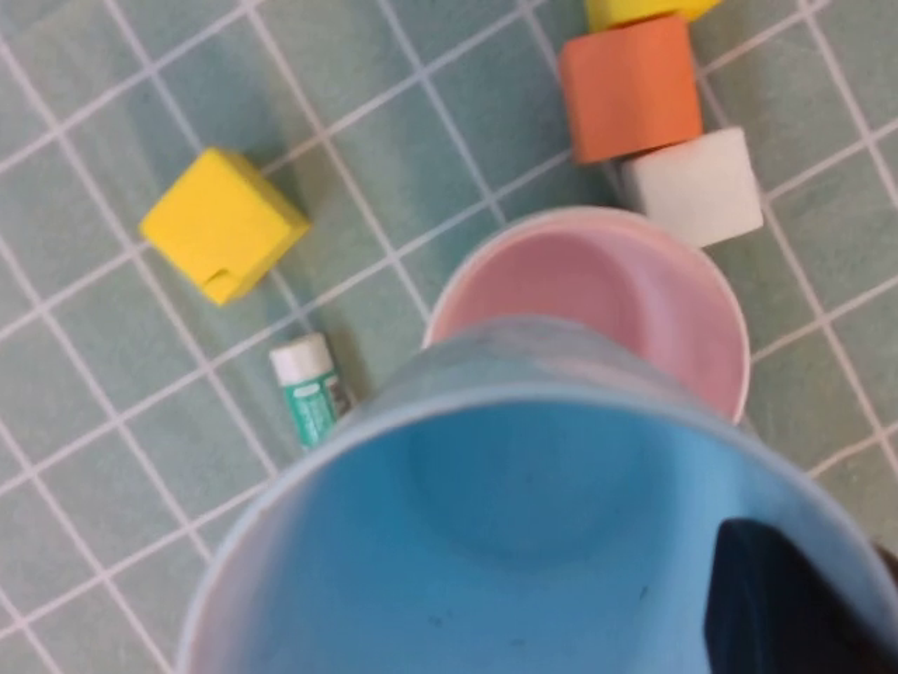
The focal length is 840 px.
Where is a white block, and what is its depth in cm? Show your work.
Location: (695, 187)
Edge pixels: (680, 145), (712, 243)
Size in the image = sqrt((712 - 680)**2 + (243 - 145)**2) = 103 px
Real size ~ 3.2 cm
Distance from the camera = focal length * real size / size in the image = 840 * 3.2 / 103 = 26.1 cm
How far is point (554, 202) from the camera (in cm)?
29.4
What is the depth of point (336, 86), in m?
0.29
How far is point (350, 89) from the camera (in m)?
0.29
